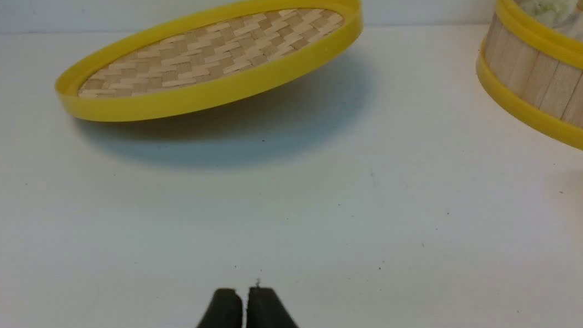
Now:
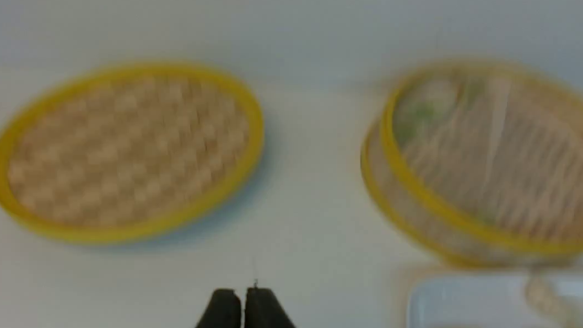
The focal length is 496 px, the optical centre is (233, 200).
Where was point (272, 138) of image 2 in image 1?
[366, 56]
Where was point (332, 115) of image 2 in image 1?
[431, 37]
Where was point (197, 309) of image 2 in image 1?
[304, 185]
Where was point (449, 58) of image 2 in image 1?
out of view
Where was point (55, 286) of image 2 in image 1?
[128, 173]
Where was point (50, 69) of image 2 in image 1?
[124, 30]
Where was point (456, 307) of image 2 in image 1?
out of view
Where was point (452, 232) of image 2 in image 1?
out of view
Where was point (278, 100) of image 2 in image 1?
[366, 30]
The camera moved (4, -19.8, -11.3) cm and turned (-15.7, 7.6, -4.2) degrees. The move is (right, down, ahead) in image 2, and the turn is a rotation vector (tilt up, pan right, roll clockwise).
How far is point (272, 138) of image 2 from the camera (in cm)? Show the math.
In image 1: (366, 56)
Lens distortion: small
Corrected for the turn = (366, 56) rotated by (15.7, -7.6, 4.2) degrees = (326, -92)
Parallax in y = -92 - 138 = -230 px
Pixels from centre = -92 - 200 = -292 px
Depth = (focal length × move down - pixels from centre × move ahead) / parallax = (496 × (-19.8) - (-292) × (-11.3)) / (-230) = (-9820.8 - 3299.6) / (-230) = -13120.4 / (-230) = 57.0 cm
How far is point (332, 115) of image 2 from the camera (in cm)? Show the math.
In image 1: (431, 37)
Lens distortion: small
Corrected for the turn = (431, 37) rotated by (15.7, -7.6, 4.2) degrees = (396, -105)
Parallax in y = -105 - 115 = -220 px
Pixels from centre = -105 - 200 = -305 px
Depth = (focal length × move down - pixels from centre × move ahead) / parallax = (496 × (-19.8) - (-305) × (-11.3)) / (-220) = (-9820.8 - 3446.5) / (-220) = -13267.3 / (-220) = 60.3 cm
